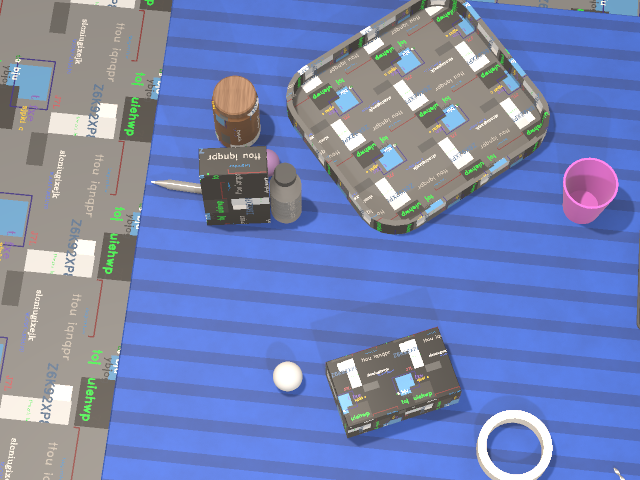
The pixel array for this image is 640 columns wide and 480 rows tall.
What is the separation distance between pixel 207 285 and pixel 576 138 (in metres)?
0.566

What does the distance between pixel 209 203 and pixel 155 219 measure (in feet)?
0.381

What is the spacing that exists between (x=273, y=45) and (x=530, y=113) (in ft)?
1.261

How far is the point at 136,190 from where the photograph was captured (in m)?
3.250

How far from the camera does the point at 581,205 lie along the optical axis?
2.319m

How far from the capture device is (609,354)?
233.8 centimetres

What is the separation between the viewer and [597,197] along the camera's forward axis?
7.897 feet

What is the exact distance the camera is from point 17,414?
3098 millimetres

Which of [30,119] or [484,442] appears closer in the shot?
[484,442]

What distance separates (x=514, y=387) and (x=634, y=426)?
168 mm

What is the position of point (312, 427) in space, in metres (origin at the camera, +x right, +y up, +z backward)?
(-0.010, -0.251, -2.301)

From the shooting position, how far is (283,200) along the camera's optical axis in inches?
91.40

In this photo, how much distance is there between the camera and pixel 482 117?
2.456 m

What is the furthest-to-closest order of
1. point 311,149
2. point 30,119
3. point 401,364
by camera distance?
point 30,119 > point 311,149 > point 401,364

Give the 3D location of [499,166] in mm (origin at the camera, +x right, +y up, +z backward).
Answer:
(250, 102, -2395)

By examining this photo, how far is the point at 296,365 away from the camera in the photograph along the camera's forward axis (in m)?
2.299

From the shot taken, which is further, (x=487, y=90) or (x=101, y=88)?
(x=101, y=88)

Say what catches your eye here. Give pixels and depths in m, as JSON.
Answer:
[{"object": "bottle", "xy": [285, 194], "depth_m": 2.309}, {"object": "ball", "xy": [287, 376], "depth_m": 2.285}]
